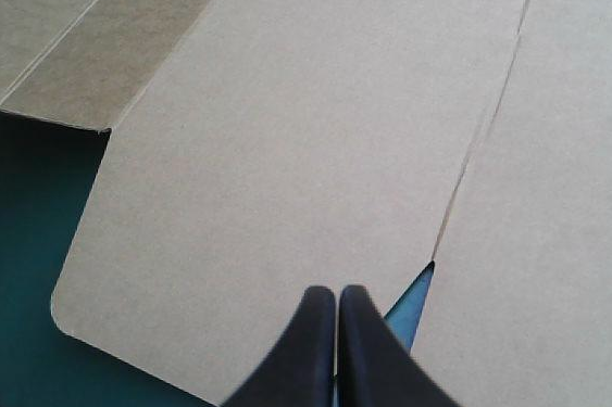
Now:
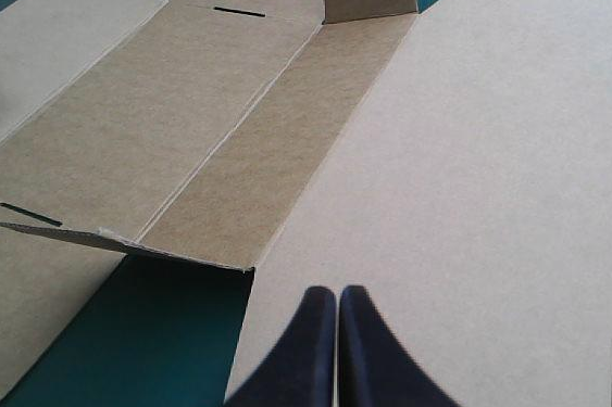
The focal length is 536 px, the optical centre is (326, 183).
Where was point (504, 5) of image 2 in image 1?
out of view
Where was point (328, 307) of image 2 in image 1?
on the gripper
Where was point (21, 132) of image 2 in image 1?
out of view
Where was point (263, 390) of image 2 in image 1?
on the gripper
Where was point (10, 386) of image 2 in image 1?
out of view
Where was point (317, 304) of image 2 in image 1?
on the gripper
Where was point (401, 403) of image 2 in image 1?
on the gripper
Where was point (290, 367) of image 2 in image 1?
on the gripper
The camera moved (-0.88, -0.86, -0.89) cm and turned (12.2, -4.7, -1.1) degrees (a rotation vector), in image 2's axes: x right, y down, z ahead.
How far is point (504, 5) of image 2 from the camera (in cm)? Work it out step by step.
In image 1: out of view, so can't triangulate
Estimated depth ≈ 49.0 cm
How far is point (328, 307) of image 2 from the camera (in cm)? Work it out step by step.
In image 1: it moves with the camera, so can't triangulate
Estimated depth ≈ 10.5 cm
